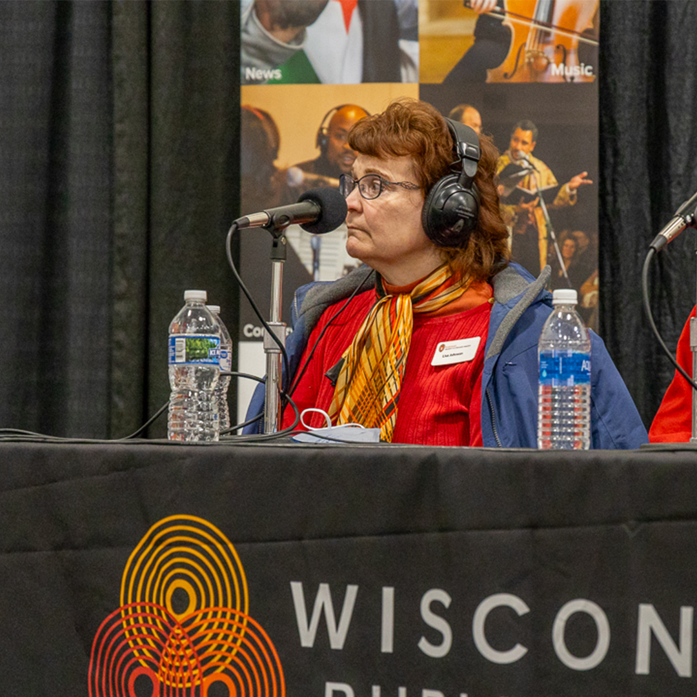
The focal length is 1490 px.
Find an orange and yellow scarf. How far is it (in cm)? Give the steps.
Position in the image: (387, 351)
Opposite edges: (343, 423), (443, 266)
Size in pixels = sqrt((443 - 343)^2 + (423 - 266)^2) = 186 px
Physical size ≈ 29.2 cm
Depth = focal length * physical size / size in pixels = 1490 * 29.2 / 186 = 233.9 cm
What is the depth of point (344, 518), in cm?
149.5
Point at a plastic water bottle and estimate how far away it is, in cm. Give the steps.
Position in the image: (564, 377)
Opposite edges: (563, 449), (564, 289)
Size in pixels = sqrt((564 - 563)^2 + (449 - 289)^2) = 160 px
Physical size ≈ 20.2 cm
Depth = focal length * physical size / size in pixels = 1490 * 20.2 / 160 = 188.1 cm
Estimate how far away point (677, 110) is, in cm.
287.2
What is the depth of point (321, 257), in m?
2.80
